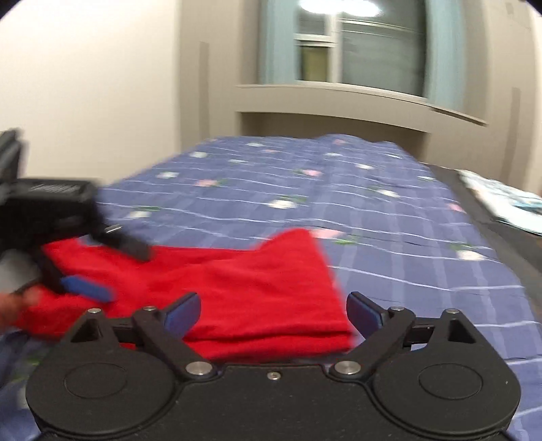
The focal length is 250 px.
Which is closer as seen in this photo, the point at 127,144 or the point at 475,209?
the point at 475,209

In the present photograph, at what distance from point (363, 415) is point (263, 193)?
53.3cm

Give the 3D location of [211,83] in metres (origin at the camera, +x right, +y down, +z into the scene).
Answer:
(-0.469, -1.108, 1.611)

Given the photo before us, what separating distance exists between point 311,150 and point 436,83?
157.3 centimetres

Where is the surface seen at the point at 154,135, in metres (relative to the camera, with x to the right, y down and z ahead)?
(-0.883, -0.715, 1.616)

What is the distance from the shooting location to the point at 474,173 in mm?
897

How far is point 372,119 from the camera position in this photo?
1473 millimetres

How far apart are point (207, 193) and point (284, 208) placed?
183 mm

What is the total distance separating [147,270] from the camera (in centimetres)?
27.8

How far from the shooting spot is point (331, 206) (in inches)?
18.55

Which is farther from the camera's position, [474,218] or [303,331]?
[474,218]

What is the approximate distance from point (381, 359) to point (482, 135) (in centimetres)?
199.3

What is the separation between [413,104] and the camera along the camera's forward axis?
1337mm

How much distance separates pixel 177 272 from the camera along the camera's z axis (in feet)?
0.870

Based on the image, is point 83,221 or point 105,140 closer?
point 83,221

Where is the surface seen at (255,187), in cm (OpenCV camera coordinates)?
(-4.4, -10.7, 58.5)

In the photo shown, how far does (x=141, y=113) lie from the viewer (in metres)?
1.434

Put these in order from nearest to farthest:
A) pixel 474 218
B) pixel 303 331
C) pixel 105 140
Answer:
pixel 303 331
pixel 474 218
pixel 105 140

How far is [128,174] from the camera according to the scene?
1.456 m

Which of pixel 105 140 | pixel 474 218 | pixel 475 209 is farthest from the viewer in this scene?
pixel 105 140

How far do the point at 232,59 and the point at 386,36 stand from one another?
1.495 m

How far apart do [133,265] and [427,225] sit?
1.584 ft

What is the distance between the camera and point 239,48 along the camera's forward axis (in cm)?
146.6
